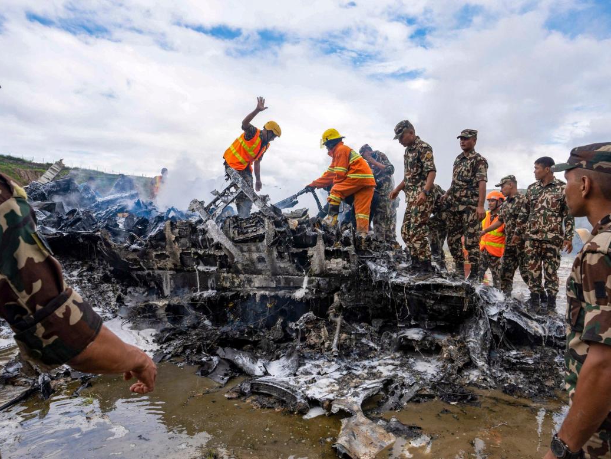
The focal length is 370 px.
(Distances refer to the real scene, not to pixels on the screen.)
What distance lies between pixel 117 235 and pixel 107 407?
4.29m

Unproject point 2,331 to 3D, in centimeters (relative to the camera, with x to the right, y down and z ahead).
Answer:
(-397, 133, 504)

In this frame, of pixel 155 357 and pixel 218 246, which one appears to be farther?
pixel 218 246

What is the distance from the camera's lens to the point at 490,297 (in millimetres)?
4128

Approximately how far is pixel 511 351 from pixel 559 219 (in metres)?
2.26

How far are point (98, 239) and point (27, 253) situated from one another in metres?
6.41

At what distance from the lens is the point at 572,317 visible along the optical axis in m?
1.38

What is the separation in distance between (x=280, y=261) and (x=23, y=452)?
10.4 feet

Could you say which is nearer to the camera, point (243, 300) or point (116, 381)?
point (116, 381)

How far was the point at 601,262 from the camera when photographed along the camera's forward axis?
1223mm

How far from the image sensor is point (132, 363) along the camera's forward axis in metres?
1.27

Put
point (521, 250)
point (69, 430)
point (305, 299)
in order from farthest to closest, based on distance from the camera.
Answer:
point (521, 250)
point (305, 299)
point (69, 430)

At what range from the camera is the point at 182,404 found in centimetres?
343

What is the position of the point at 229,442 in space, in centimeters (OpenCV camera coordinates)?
(-56, 156, 277)

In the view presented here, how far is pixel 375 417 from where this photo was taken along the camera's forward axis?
303 centimetres

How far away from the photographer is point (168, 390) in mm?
3734

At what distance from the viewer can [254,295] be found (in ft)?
17.3

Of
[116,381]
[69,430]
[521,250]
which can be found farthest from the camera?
[521,250]

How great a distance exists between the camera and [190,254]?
5962 millimetres

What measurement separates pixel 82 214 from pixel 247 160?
3234 millimetres

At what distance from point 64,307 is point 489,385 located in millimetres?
3622

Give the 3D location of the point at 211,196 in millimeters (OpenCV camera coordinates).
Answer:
(-1747, -612, 7078)
